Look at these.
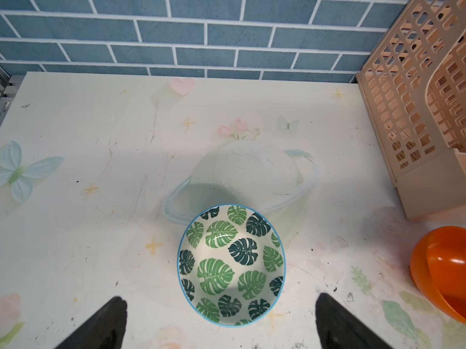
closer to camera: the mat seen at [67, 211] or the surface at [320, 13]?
the mat seen at [67, 211]
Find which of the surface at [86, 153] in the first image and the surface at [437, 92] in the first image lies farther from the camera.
the surface at [437, 92] in the first image
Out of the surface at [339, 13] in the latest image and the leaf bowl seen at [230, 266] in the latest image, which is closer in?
the leaf bowl seen at [230, 266] in the latest image
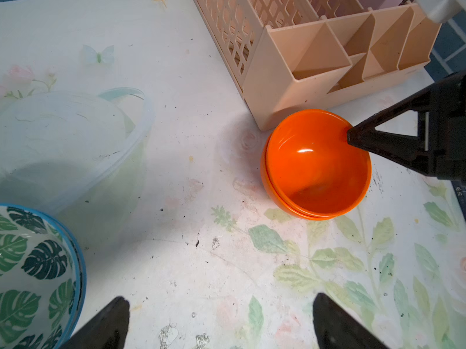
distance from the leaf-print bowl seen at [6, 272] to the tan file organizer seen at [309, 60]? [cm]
about 37.6 cm
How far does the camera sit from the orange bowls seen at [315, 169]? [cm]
about 25.8 cm
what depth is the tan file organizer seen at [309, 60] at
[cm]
about 25.5 cm
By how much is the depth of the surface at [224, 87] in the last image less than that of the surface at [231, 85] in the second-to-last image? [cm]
12.2 cm
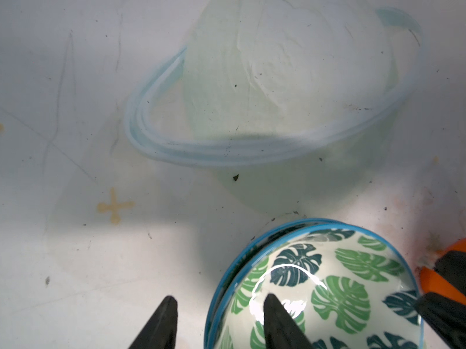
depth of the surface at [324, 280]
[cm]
about 14.7 cm
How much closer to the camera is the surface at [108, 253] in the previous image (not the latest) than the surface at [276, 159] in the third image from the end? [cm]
16.0 cm
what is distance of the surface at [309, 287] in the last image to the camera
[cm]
about 14.8 cm
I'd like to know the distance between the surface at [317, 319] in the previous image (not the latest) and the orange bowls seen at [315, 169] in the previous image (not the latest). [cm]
about 19.3 cm
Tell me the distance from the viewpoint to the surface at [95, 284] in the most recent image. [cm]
about 12.8 cm
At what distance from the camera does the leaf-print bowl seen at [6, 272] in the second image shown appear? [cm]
about 15.6 cm
